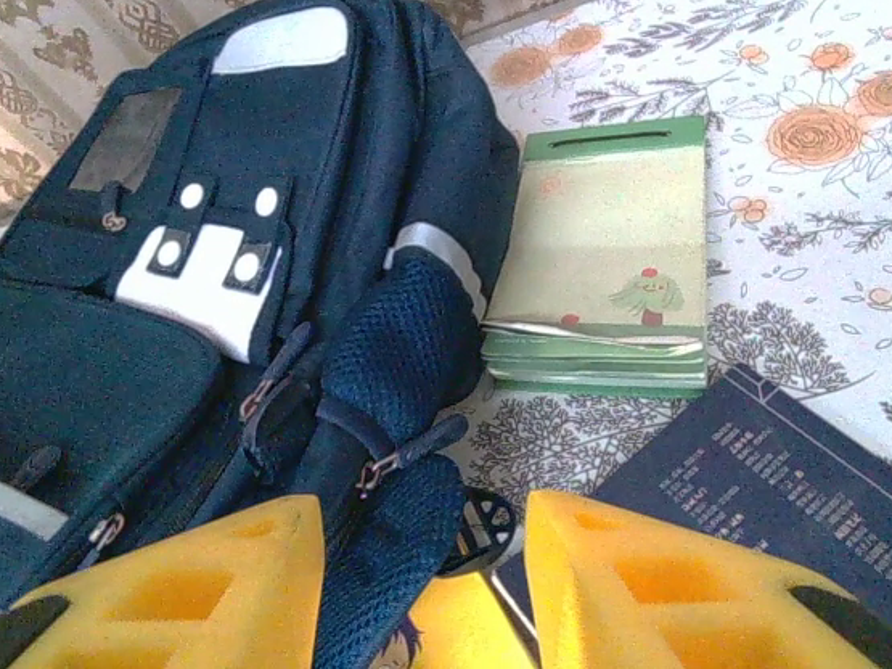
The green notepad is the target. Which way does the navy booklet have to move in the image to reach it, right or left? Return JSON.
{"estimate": "left"}
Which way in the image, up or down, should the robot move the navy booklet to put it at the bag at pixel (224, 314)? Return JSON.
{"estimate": "up"}
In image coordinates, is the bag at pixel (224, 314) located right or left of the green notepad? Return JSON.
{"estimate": "left"}
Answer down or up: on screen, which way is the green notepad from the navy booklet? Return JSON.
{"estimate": "up"}
